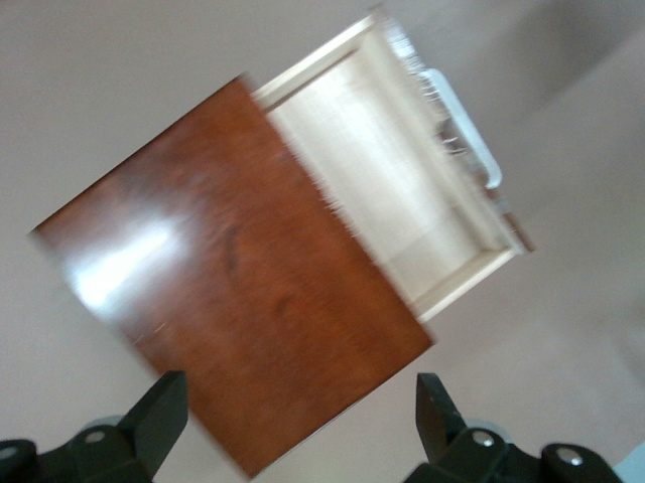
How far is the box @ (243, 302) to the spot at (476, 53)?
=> 0.515m
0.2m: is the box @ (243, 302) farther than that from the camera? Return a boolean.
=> true
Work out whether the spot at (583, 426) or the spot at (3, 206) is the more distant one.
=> the spot at (583, 426)
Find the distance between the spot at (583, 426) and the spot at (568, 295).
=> 0.245m
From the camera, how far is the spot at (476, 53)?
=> 0.598m
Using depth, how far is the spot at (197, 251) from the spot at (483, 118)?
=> 0.482m
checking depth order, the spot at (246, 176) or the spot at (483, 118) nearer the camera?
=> the spot at (246, 176)
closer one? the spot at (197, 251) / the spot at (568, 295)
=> the spot at (197, 251)
